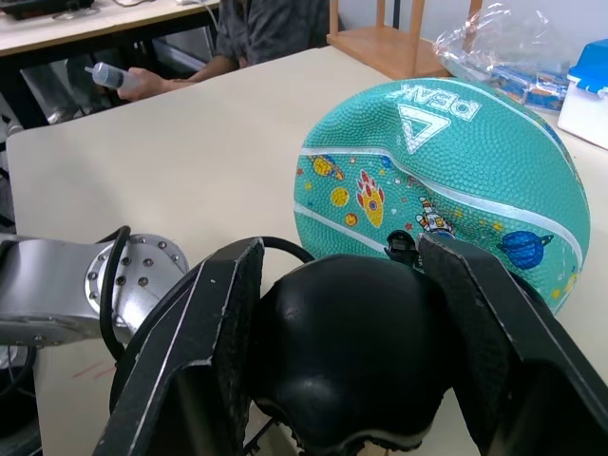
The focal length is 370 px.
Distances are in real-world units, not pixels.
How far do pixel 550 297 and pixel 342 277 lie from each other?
0.145 m

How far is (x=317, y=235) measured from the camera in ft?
0.843

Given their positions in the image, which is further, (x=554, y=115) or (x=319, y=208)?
(x=554, y=115)

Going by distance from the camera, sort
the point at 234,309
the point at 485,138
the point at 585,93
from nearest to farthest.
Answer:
the point at 234,309 < the point at 485,138 < the point at 585,93

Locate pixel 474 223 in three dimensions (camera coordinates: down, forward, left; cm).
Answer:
(-0.1, 17.0, -7.7)

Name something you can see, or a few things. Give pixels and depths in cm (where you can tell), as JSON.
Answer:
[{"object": "small black fitting", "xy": [403, 249]}, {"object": "black rounded handle", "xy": [352, 346], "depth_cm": 6.9}]

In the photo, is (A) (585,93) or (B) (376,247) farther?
(A) (585,93)

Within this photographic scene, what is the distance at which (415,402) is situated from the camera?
6.6 cm

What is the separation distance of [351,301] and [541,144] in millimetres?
153

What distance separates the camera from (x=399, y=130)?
0.193 metres

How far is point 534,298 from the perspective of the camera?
63mm

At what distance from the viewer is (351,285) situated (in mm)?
78

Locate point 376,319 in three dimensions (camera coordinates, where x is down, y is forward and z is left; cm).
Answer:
(1.8, 7.2, -1.4)

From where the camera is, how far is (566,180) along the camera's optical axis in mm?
176

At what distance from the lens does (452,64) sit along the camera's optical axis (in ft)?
1.980

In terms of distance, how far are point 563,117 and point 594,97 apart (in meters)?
0.038

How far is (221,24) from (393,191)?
3.632ft

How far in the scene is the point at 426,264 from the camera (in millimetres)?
92
